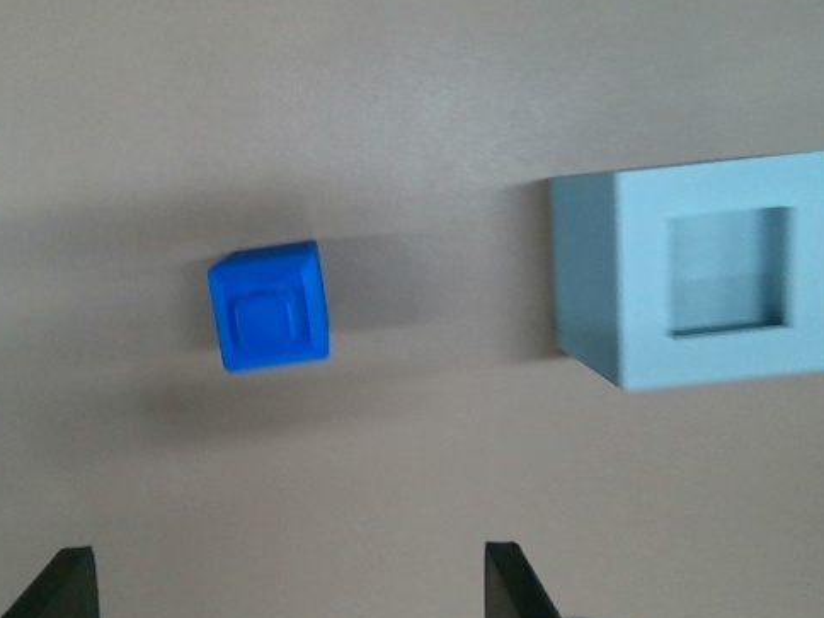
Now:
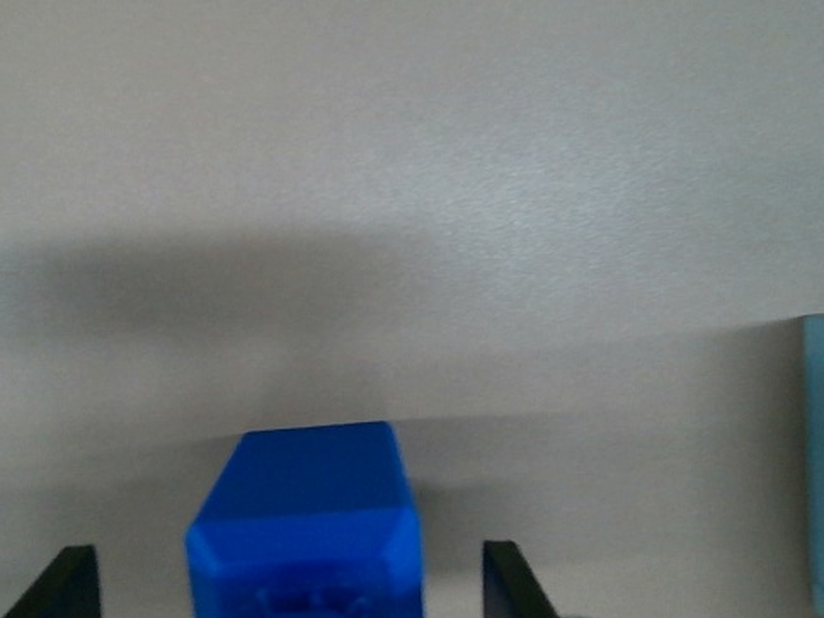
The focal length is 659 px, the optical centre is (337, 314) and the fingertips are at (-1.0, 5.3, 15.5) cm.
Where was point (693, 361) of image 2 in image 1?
[488, 203]
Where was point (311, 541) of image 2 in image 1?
[264, 269]
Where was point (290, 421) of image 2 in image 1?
[256, 242]
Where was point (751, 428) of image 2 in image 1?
[521, 243]
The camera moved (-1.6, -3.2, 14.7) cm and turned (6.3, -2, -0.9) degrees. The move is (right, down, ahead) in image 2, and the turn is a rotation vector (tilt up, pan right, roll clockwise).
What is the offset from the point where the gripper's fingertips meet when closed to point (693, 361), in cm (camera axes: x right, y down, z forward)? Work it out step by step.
Match in image 1: (488, 203)
Lens distortion: small
Corrected for the turn = (488, 203) rotated by (-6.3, 2, 0.9) degrees = (512, 278)
Disparity in x = 512 - 693 = -181 px
Pixels from centre = 512 - 337 = 175 px
Depth = (focal length * move right - pixels from centre * move ahead) / disparity = (659 * (-1.6) - 175 * 14.7) / (-181) = (-1054.4 - 2572.5) / (-181) = -3626.9 / (-181) = 20.0 cm
Right of the camera = (x - centre x) * depth / focal length = (693 - 337) * 20.0 / 659 = 10.8 cm
Down from the camera = (y - centre y) * depth / focal length = (361 - 314) * 20.0 / 659 = 1.4 cm
From the fingertips = (right, down, depth) - fingertips = (10.8, 1.4, 20.0) - (-1.0, 5.3, 15.5) = (11.8, -3.9, 4.5) cm
Is that point where the fingertips would close? no
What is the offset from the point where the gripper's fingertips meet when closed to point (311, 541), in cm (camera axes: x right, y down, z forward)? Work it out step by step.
Match in image 1: (264, 269)
Lens distortion: small
Corrected for the turn = (264, 269) rotated by (-6.3, 2, 0.9) degrees = (287, 341)
Disparity in y = 341 - 541 = -200 px
Pixels from centre = 341 - 314 = 27 px
Depth = (focal length * move down - pixels from centre * move ahead) / disparity = (659 * (-3.2) - 27 * 14.7) / (-200) = (-2108.8 - 396.9) / (-200) = -2505.7 / (-200) = 12.5 cm
Right of the camera = (x - centre x) * depth / focal length = (311 - 337) * 12.5 / 659 = -0.5 cm
Down from the camera = (y - centre y) * depth / focal length = (541 - 314) * 12.5 / 659 = 4.3 cm
From the fingertips = (right, down, depth) - fingertips = (-0.5, 4.3, 12.5) - (-1.0, 5.3, 15.5) = (0.5, -1.0, -3.0) cm
Is that point where the fingertips would close? maybe
